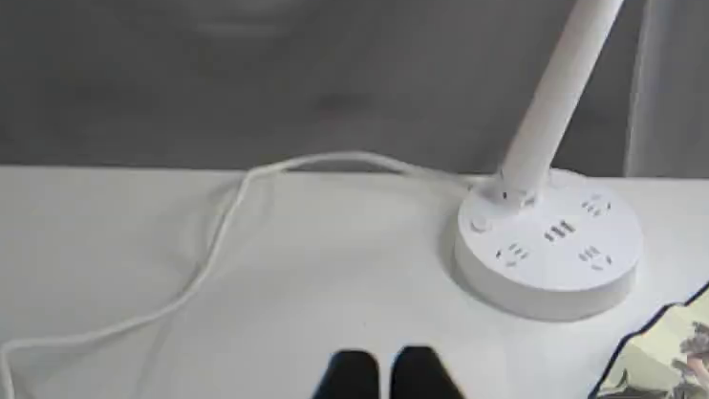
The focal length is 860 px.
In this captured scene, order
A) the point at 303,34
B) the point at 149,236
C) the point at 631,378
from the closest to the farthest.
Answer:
the point at 631,378 → the point at 149,236 → the point at 303,34

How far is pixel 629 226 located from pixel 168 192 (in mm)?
389

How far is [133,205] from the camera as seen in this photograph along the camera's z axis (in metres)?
0.75

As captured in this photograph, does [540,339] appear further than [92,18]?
No

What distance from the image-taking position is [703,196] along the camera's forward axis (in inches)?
29.59

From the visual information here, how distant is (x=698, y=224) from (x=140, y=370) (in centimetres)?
46.5

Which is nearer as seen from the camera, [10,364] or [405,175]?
[10,364]

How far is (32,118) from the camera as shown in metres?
1.71

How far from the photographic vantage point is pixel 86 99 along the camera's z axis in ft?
5.46

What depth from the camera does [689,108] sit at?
4.938ft

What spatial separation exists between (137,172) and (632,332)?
1.457 feet

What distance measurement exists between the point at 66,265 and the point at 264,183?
181 mm

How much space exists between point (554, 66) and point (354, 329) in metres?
0.24

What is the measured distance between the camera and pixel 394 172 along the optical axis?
0.78 m

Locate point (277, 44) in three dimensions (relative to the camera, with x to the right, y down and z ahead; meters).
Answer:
(-0.138, -0.277, 1.546)

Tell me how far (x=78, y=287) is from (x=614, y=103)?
111.7 cm

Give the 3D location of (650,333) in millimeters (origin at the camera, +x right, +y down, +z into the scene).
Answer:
(217, 98, 629)

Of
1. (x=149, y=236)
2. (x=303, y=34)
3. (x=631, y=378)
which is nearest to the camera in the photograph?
(x=631, y=378)

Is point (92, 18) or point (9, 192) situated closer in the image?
point (9, 192)

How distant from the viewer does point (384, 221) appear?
2.392ft

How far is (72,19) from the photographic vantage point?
5.143 ft

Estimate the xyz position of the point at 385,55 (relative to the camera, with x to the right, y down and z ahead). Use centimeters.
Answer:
(5.5, -25.6, 152.4)

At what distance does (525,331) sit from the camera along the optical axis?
0.63 metres
